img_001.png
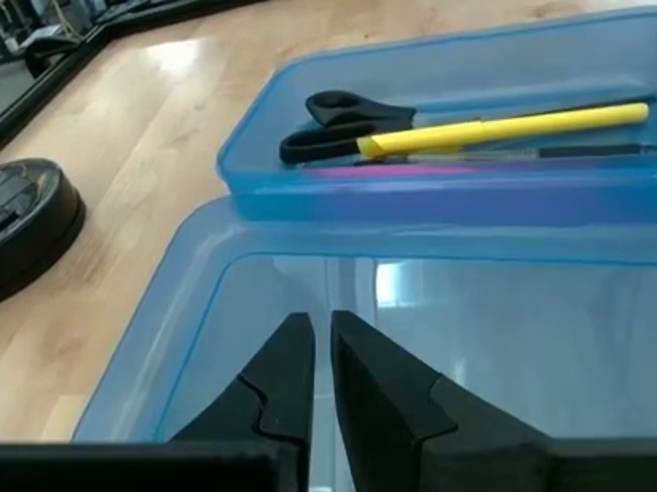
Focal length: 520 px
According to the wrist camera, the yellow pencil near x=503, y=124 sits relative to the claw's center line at 0.8 inches up.
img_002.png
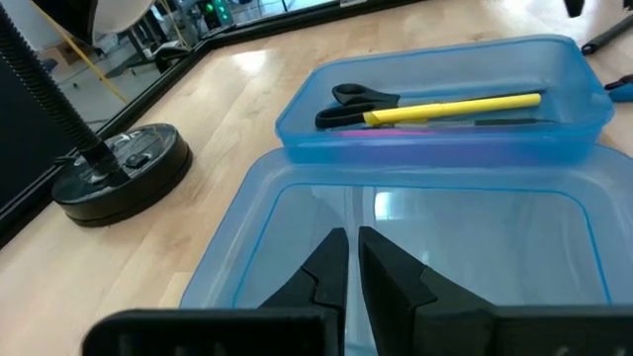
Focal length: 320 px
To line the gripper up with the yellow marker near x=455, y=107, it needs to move 4.2 inches right.
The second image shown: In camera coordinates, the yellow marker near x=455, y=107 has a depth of 10.8 inches.
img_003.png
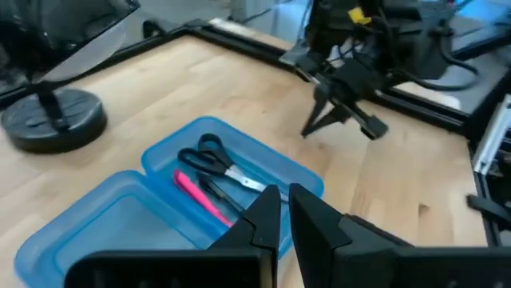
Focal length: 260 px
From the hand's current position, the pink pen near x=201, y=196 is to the left.
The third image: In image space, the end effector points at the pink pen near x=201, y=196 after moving down.
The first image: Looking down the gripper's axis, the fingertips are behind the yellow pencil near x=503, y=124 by 7.2 inches.
